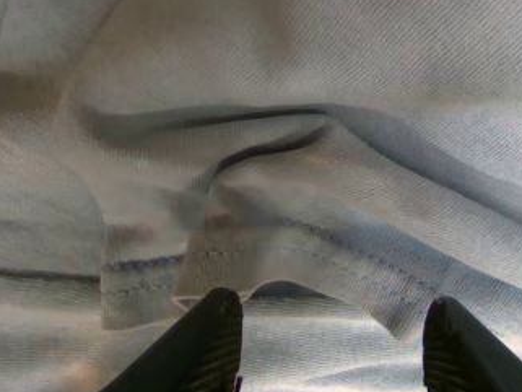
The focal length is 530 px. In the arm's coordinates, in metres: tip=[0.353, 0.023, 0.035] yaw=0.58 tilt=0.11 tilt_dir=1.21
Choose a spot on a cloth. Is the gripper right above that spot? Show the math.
Cloth: pixel (394, 72)
Going straight down, the gripper lands at: (321, 220)
Offset right in the image ≈ 0.015 m
Offset up in the image ≈ 0.038 m
Image right, in the arm's axes = (cos(yaw), sin(yaw)) = (cos(0.58), sin(0.58)) = (0.836, 0.548)
Image up, in the arm's axes = (-sin(yaw), cos(yaw)) = (-0.548, 0.836)
Move = offset right × image right + offset up × image up = 0.015 × (0.836, 0.548) + 0.038 × (-0.548, 0.836) = (-0.008, 0.040) m
New position = tip + move = (0.353, 0.023) + (-0.008, 0.040) = (0.345, 0.063) m
Length of the move = √((-0.008)² + 0.040²) = 0.041 m
Lined up (within 0.02 m)? 0.041 ≥ 0.02, so no
